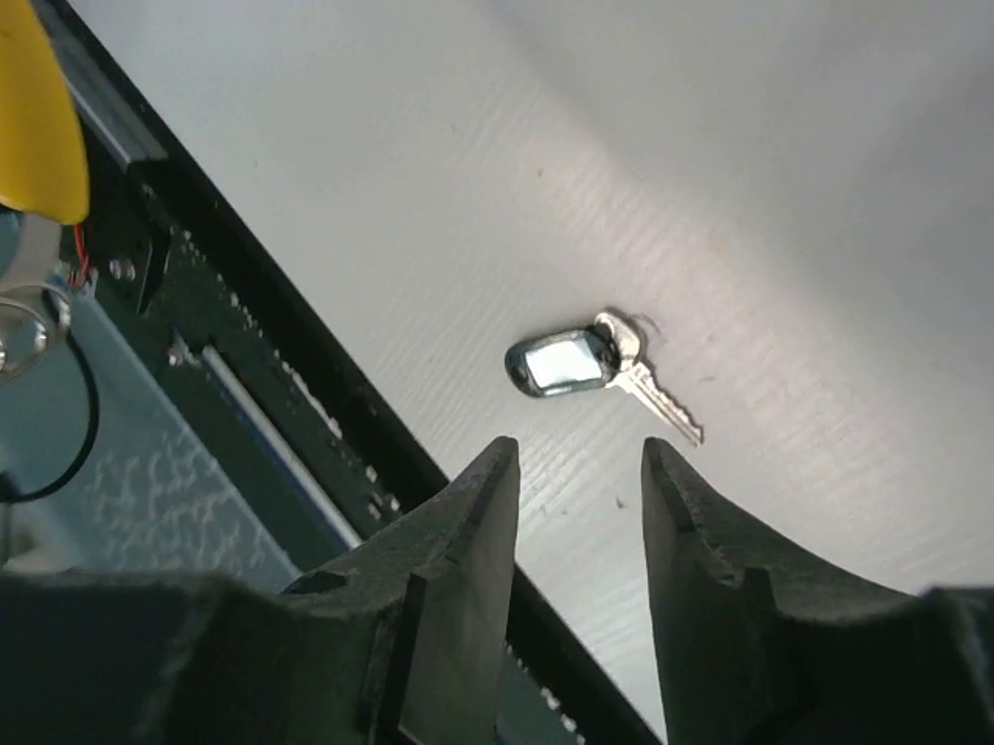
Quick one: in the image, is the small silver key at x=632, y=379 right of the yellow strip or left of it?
right
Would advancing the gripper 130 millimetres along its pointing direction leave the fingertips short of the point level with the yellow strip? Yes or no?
no
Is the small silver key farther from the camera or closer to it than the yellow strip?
farther
